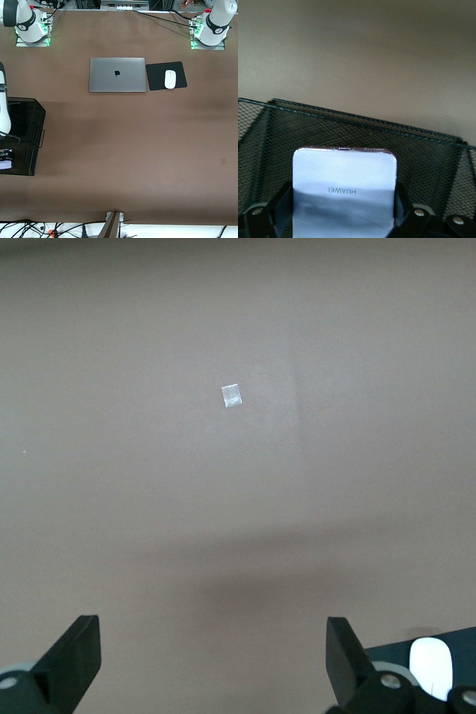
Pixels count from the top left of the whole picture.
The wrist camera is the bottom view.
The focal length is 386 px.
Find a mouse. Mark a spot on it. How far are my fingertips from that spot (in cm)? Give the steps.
Where the fingertips would meet: at (213, 625), depth ≈ 16.4 cm
Mouse: at (430, 663), depth ≈ 54.7 cm
Ahead = object depth − fingertip depth = 54.7 − 16.4 = 38.3 cm
Right of the fingertips ≈ 28.7 cm
Down from the fingertips ≈ 20.2 cm
Distance = √(ahead² + right² + down²) = √(38.3² + 28.7² + 20.2²) = 51.9 cm
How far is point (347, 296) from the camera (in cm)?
52.8
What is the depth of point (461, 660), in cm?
54.9
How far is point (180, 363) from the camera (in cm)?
55.3
